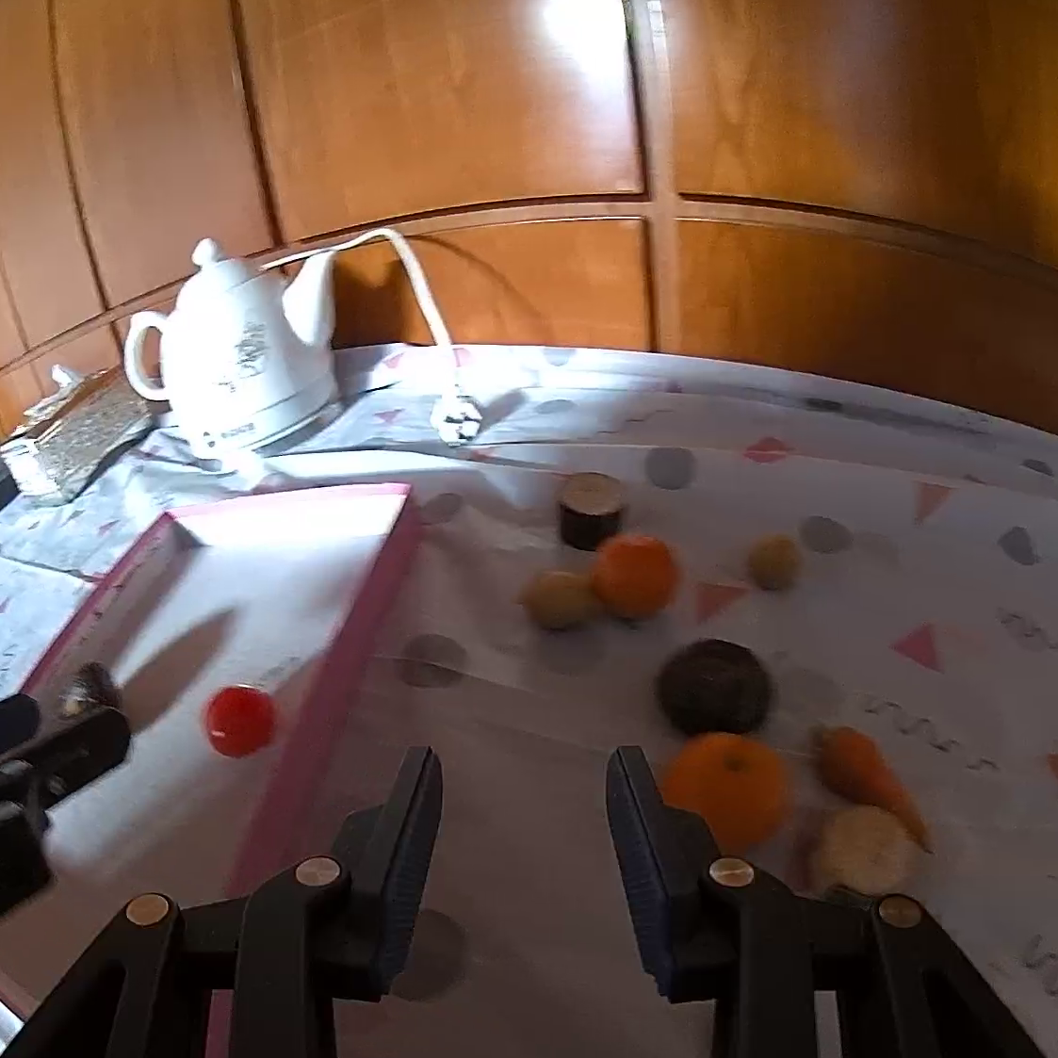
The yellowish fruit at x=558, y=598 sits 0.247 meters from the camera.
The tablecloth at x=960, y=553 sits 0.262 meters from the camera.
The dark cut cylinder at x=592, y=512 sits 0.280 meters from the camera.
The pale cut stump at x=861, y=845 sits 0.144 meters from the camera.
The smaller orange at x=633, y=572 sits 0.241 meters from the camera.
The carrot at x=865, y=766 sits 0.172 meters from the camera.
